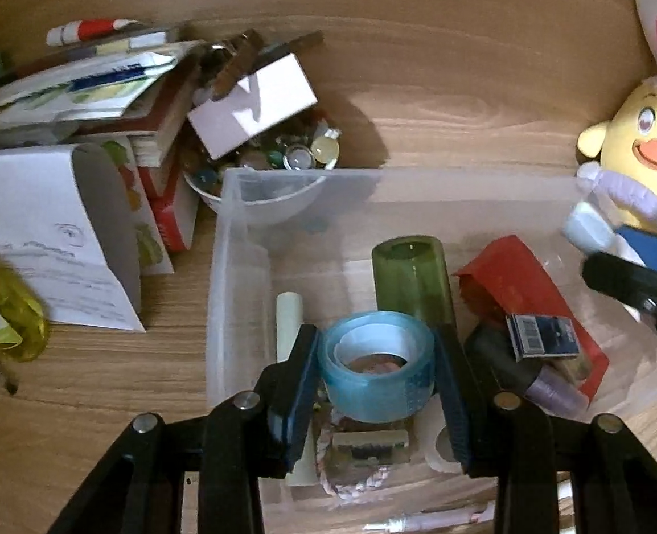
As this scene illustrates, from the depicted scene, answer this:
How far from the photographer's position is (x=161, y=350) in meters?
0.194

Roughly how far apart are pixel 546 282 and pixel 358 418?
17.2 cm

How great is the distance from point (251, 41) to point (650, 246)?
24.1 cm

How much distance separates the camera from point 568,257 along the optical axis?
246 millimetres

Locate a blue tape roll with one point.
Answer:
(377, 374)

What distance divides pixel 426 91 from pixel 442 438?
257 mm

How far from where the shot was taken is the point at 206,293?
0.220 metres

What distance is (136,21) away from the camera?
0.173 meters

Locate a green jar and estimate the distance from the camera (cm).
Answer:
[410,272], 17.8 cm

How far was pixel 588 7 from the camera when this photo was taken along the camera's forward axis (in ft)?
0.587

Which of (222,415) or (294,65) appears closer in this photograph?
(222,415)

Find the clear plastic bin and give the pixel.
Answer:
[242, 242]

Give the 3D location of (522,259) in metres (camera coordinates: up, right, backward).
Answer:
(0.004, 0.130, -0.209)

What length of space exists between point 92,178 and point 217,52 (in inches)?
5.48

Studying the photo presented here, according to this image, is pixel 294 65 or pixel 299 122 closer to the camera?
pixel 294 65

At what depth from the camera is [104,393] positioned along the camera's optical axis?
0.566ft

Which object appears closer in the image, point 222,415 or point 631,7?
point 222,415

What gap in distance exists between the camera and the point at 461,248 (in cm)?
24.0

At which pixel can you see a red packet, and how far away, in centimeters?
(515, 280), 20.1 centimeters

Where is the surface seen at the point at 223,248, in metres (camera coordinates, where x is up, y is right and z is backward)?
(0.007, -0.045, -0.144)

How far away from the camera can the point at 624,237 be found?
4.90 inches
